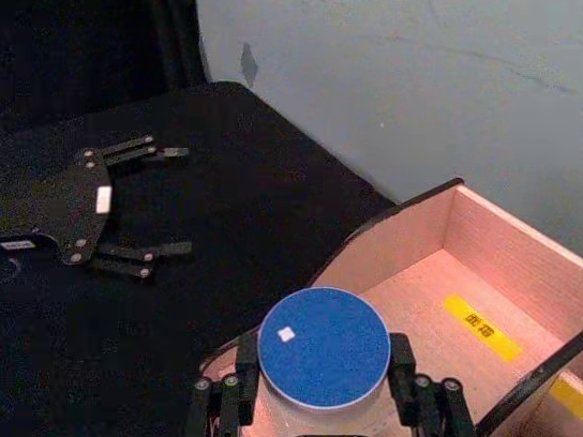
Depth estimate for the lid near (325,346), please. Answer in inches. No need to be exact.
6
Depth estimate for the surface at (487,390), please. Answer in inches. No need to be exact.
8
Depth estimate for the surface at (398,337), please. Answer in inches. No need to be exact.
6
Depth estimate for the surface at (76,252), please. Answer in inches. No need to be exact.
10
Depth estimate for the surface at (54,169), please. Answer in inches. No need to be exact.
23
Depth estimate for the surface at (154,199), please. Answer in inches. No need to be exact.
20
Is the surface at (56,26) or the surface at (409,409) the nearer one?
surface at (409,409)
